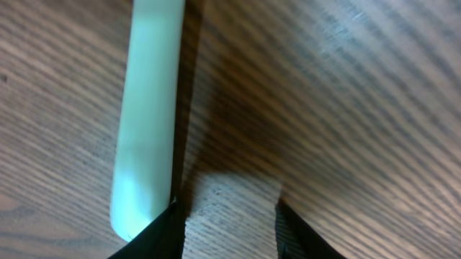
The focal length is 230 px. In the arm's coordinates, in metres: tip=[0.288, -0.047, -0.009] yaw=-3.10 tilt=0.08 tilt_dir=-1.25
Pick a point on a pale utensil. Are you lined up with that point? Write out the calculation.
Pale utensil: at (148, 108)
Where the gripper would land: (229, 212)
Error right in the image ~ -0.026 m
Error up in the image ~ 0.045 m
Image right, in the arm's axes = (cos(yaw), sin(yaw)) = (cos(-3.10), sin(-3.10)) = (-0.999, -0.042)
Image up, in the arm's axes = (-sin(yaw), cos(yaw)) = (0.042, -0.999)
Move = error right * image right + error up * image up = -0.026 * (-0.999, -0.042) + 0.045 * (0.042, -0.999) = (0.028, -0.044) m
New position = tip + move = (0.288, -0.047) + (0.028, -0.044) = (0.316, -0.091) m
Length of the move = sqrt(0.028**2 + (-0.044)**2) = 0.052 m
Lined up (within 0.02 m)? 0.052 >= 0.02, so no
